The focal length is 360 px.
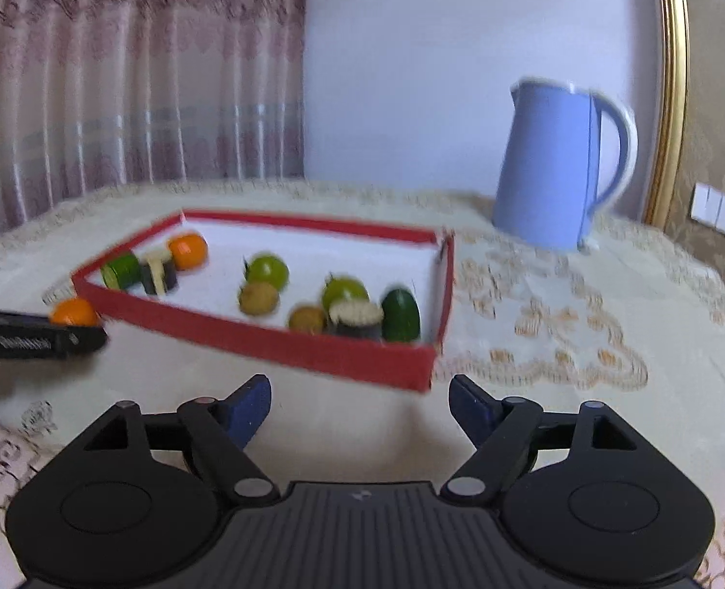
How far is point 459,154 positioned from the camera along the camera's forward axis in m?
1.07

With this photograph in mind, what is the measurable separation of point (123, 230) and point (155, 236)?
14.2 cm

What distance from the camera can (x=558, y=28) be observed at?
27.78 inches

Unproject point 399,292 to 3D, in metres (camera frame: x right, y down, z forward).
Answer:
(0.025, -0.001, 0.242)

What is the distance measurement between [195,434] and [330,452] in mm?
114

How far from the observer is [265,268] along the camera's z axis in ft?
0.93

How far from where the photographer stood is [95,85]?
2.209 feet

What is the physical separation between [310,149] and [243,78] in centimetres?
39.9

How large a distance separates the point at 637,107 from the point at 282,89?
122.9 cm

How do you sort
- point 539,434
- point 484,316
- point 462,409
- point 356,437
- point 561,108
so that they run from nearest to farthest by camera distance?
point 539,434 → point 462,409 → point 356,437 → point 484,316 → point 561,108

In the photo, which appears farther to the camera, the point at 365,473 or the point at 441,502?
the point at 365,473

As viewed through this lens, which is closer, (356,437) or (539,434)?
(539,434)

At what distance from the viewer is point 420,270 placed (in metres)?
0.35

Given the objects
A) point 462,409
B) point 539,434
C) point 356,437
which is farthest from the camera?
point 356,437

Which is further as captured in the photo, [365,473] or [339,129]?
[339,129]

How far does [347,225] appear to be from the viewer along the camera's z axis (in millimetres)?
372

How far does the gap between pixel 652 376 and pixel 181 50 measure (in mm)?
1263

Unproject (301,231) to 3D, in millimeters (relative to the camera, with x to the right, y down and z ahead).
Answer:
(-65, -68, 382)

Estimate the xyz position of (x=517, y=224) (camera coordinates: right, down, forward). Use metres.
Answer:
(0.216, -0.097, 0.467)

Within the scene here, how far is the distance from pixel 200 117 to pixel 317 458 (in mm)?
1143

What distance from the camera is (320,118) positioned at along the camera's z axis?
4.172ft

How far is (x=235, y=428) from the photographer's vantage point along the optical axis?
99mm

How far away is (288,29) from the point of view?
111.8 cm
